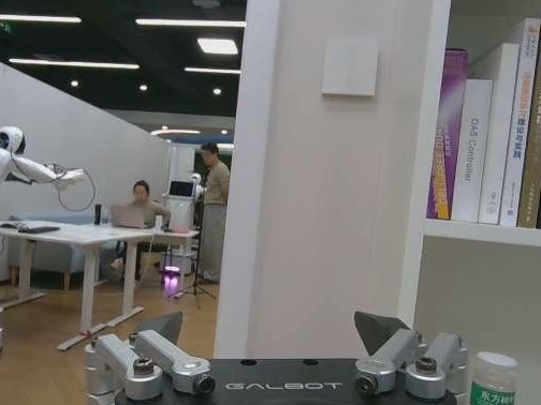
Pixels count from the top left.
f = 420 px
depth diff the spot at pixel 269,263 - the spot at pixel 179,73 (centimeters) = -592
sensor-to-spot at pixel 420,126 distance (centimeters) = 46
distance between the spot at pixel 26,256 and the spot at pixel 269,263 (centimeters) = 349
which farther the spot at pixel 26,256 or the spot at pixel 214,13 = spot at pixel 214,13
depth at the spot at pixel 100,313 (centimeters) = 344
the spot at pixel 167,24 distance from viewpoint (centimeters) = 603
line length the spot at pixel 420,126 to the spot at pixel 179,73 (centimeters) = 668
